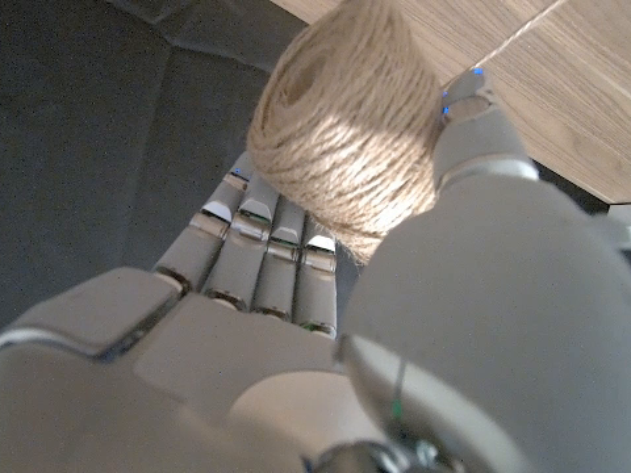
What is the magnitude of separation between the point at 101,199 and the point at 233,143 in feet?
0.601

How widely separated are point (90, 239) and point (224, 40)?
0.996 ft

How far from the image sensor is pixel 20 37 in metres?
0.332

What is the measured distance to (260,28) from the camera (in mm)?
408

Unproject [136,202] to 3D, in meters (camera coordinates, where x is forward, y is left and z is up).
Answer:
(0.367, 0.238, 0.041)

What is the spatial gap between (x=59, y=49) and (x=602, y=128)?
74.2 centimetres

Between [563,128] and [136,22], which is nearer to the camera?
[136,22]

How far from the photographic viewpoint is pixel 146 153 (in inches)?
14.57

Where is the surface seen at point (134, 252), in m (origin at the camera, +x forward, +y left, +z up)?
(0.367, 0.241, -0.020)

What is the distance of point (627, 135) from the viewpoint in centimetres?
46.6

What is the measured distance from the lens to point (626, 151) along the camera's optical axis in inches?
19.68

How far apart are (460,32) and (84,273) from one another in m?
0.547

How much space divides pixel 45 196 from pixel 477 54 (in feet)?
1.884

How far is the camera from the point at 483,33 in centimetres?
37.3

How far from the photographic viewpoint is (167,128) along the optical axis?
0.377 meters

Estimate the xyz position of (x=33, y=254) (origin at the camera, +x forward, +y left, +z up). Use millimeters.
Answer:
(337, 357, -21)

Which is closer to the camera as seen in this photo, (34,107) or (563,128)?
(34,107)

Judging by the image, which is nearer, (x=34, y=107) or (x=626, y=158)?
(x=34, y=107)

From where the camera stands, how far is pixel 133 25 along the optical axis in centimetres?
36.5

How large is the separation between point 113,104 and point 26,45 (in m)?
0.113

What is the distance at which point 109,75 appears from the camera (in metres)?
0.358
